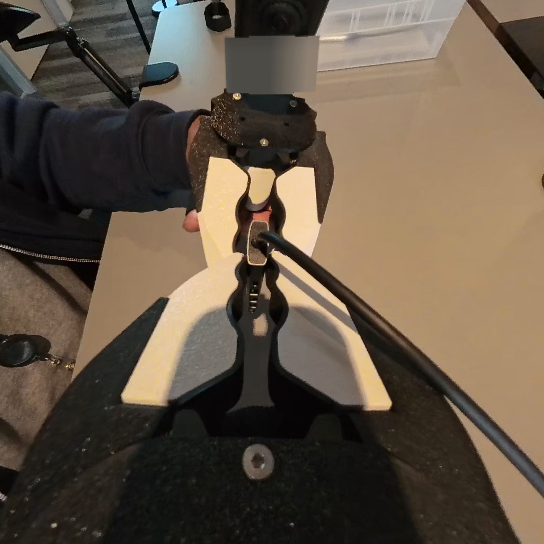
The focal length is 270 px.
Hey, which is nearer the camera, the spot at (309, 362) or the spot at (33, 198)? spot at (309, 362)
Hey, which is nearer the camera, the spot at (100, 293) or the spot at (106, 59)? spot at (100, 293)
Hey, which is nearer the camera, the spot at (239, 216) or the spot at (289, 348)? spot at (289, 348)
